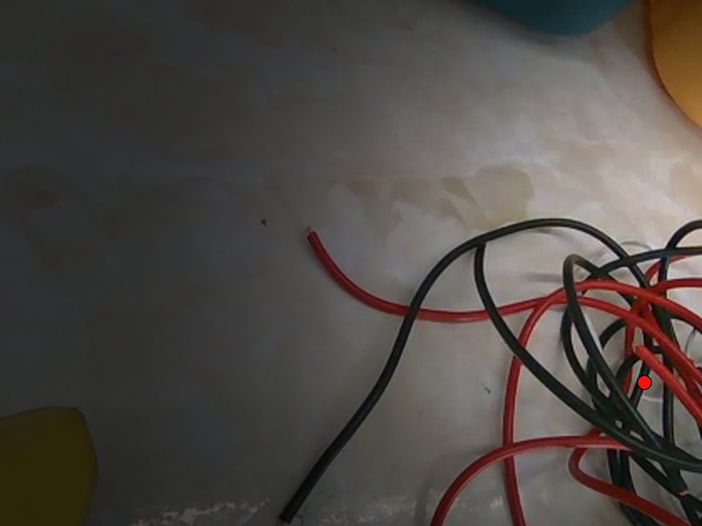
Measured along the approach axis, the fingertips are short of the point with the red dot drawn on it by 11.1 centimeters.
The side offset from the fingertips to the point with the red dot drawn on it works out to 7.9 centimeters to the right.
